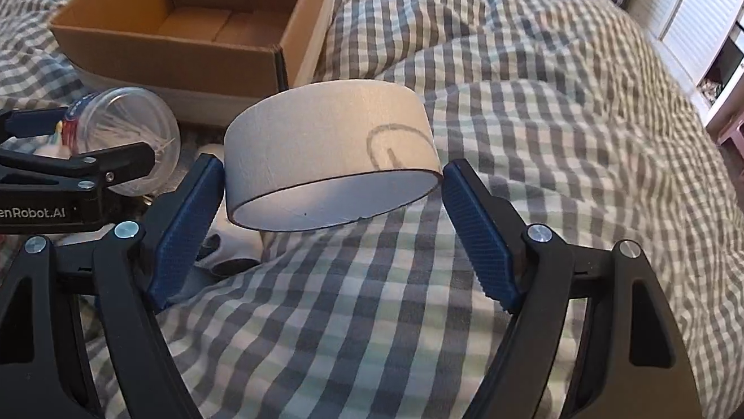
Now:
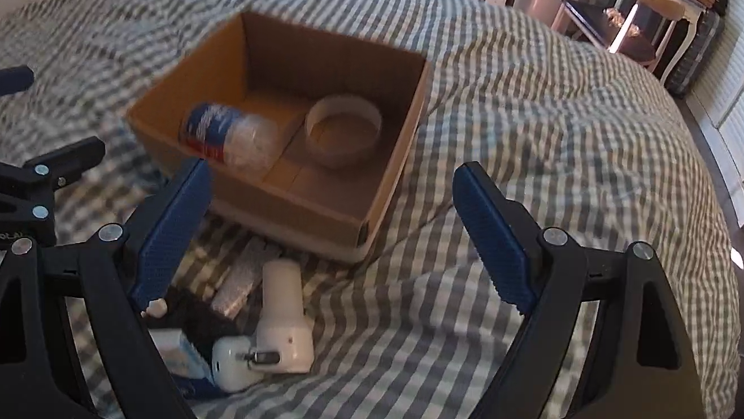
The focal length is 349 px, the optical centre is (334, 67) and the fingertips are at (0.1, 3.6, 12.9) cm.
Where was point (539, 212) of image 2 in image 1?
[471, 64]
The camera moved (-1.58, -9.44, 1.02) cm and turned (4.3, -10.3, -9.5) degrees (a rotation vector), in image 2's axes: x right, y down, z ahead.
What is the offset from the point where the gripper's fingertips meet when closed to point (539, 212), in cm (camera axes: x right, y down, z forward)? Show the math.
Match in image 1: (471, 64)
Lens distortion: too large to triangulate
Estimated depth: about 27.4 cm
Right of the camera: about 19.8 cm
Down from the camera: about 14.0 cm
From the fingertips = (right, down, depth) - fingertips = (19.8, 14.0, 27.4) - (0.1, 3.6, 12.9) = (19.7, 10.4, 14.5) cm
Is that point where the fingertips would close? no
